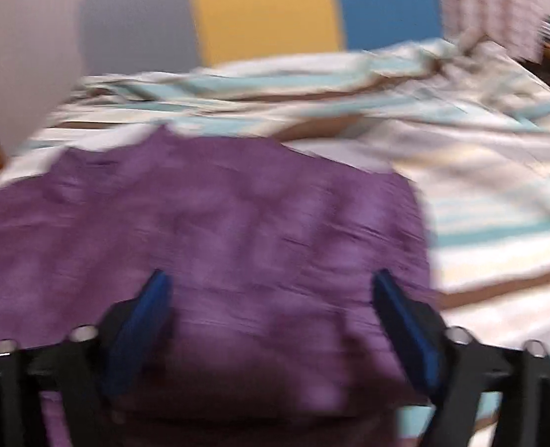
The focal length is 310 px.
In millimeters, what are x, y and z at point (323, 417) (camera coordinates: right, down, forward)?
(23, 93, 123)

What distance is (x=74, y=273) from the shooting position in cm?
19.2

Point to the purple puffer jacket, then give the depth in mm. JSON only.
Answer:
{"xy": [169, 229], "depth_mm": 214}

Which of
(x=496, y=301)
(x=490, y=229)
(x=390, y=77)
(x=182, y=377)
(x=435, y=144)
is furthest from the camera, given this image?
(x=390, y=77)

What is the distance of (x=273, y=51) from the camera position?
2.373ft

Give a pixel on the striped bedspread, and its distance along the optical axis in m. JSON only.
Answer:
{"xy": [491, 180], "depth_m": 0.226}

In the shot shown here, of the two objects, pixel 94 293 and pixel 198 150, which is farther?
pixel 198 150

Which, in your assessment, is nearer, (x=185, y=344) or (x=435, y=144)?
(x=185, y=344)

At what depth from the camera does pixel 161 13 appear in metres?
0.64

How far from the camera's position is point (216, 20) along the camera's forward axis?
0.67m

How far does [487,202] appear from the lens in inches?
8.74

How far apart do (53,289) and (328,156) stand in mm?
272

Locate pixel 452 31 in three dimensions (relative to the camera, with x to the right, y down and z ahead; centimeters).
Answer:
(62.9, -64.9, 77.2)

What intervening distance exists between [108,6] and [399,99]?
0.83 metres

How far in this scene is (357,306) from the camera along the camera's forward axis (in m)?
0.16

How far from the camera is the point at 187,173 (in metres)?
0.25

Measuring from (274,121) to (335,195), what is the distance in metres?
0.19

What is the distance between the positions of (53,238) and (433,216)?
1.077 ft

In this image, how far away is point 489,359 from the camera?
0.199 ft

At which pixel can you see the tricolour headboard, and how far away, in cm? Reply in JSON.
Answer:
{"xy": [263, 1], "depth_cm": 65.5}
